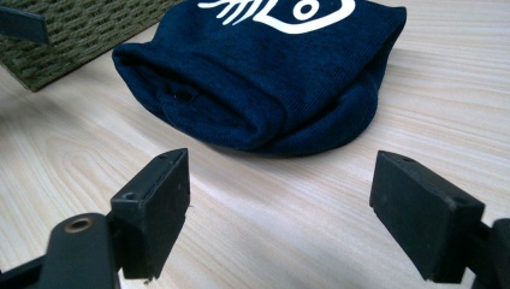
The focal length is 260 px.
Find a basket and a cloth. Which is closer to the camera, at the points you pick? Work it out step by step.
Basket: pixel (89, 24), depth: about 32.6 cm
Cloth: pixel (255, 72), depth: about 17.0 cm
Comparison: 17.0 < 32.6
Closer to the camera: cloth
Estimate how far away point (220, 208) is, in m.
0.156
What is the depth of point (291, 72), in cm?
17.5
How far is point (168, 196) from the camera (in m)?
0.077
